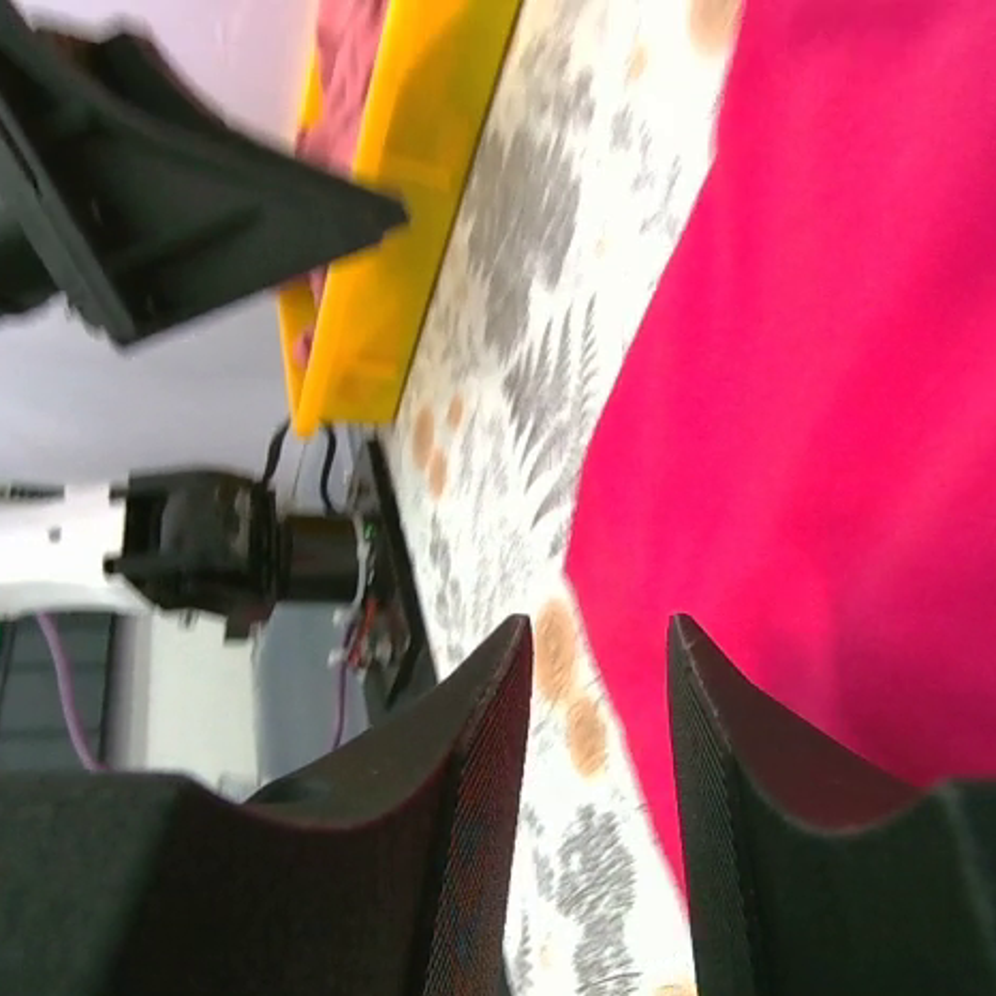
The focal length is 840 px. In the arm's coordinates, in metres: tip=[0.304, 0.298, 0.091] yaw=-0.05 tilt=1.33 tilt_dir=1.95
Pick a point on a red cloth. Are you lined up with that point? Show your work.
Red cloth: pixel (943, 439)
Spot straight below the gripper: (826, 642)
Error right in the picture ≈ 0.035 m
Error up in the picture ≈ 0.034 m
Picture right, in the arm's axes = (cos(yaw), sin(yaw)) = (cos(-0.05), sin(-0.05)) = (0.999, -0.050)
Picture up, in the arm's axes = (-sin(yaw), cos(yaw)) = (0.050, 0.999)
Move = error right × picture right + error up × picture up = 0.035 × (0.999, -0.050) + 0.034 × (0.050, 0.999) = (0.037, 0.032) m
New position = tip + move = (0.304, 0.298) + (0.037, 0.032) = (0.341, 0.330) m
Distance to move = √(0.037² + 0.032²) = 0.049 m
Lined up (within 0.02 m)? 0.049 ≥ 0.02, so no
